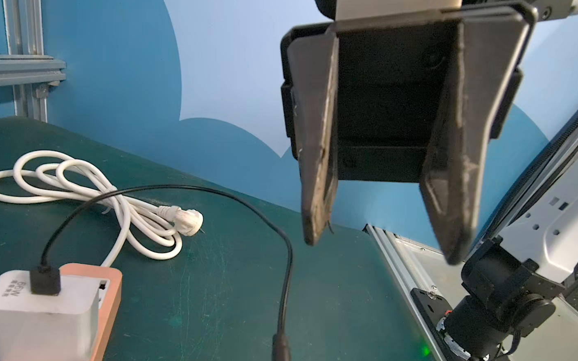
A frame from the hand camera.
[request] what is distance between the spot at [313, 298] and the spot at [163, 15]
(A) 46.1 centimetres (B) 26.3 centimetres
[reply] (A)
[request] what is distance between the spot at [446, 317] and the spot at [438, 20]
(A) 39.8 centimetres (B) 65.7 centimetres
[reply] (A)
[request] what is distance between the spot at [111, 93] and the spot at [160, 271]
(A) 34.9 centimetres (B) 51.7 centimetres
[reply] (A)
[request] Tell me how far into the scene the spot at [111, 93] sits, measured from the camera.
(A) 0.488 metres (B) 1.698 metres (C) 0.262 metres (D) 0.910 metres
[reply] (A)
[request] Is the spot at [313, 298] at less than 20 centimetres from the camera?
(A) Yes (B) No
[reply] (B)
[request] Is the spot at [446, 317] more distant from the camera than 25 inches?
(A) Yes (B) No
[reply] (B)
